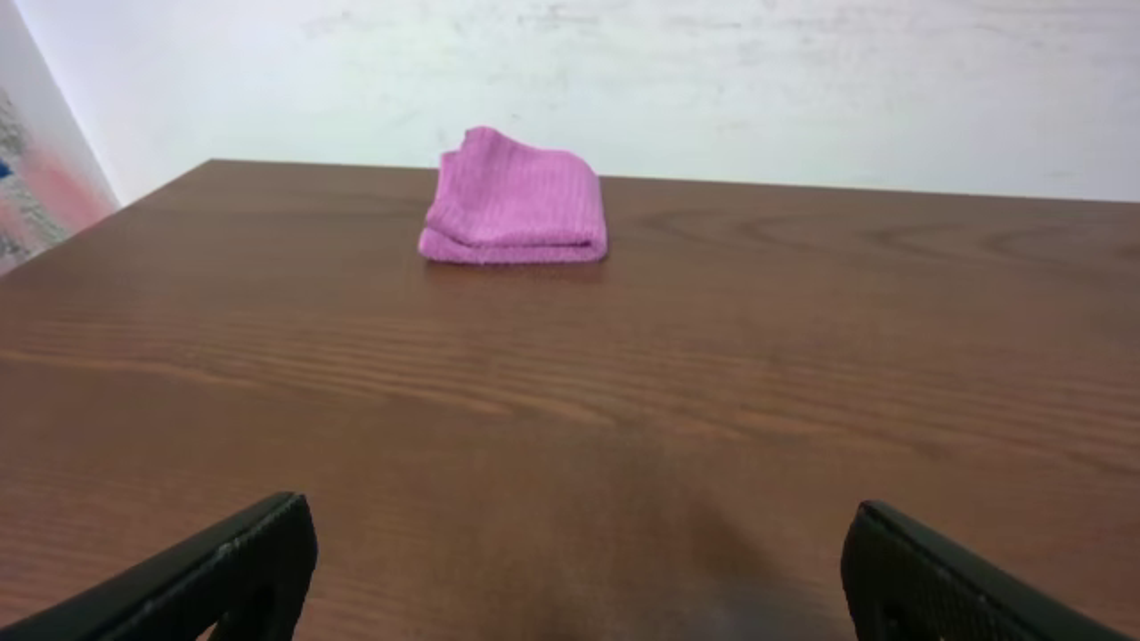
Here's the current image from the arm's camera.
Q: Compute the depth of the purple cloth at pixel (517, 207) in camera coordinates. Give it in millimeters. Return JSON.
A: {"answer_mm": 485}
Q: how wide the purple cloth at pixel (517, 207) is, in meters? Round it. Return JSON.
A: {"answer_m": 0.13}
